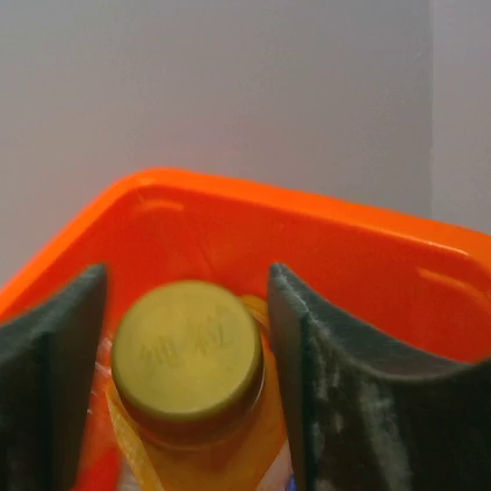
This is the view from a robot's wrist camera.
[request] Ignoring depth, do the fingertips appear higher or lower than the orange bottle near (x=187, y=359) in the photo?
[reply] higher
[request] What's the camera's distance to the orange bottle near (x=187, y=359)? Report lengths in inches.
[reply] 4.9
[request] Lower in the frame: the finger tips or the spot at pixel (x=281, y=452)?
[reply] the spot at pixel (x=281, y=452)
